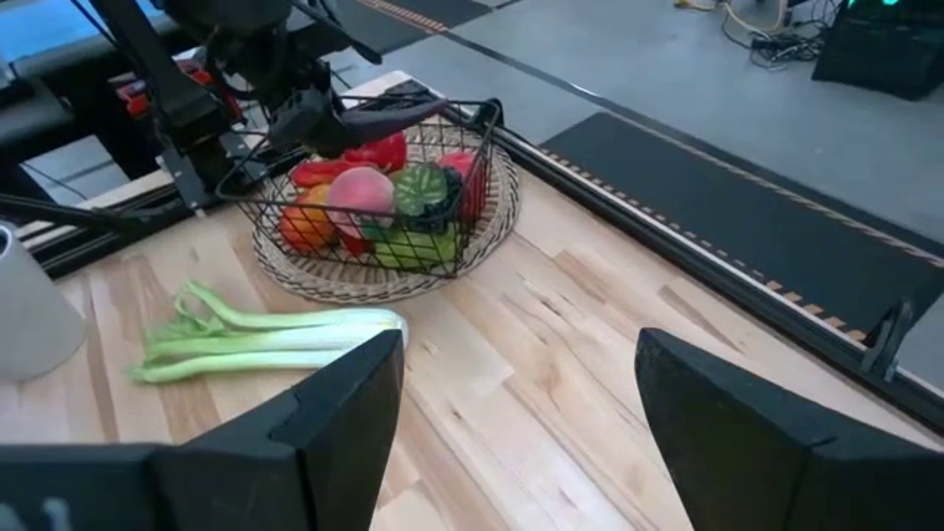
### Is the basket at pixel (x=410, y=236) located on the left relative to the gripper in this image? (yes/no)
yes

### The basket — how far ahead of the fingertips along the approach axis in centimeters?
~39.8 cm

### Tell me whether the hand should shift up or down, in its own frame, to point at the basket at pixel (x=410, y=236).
down

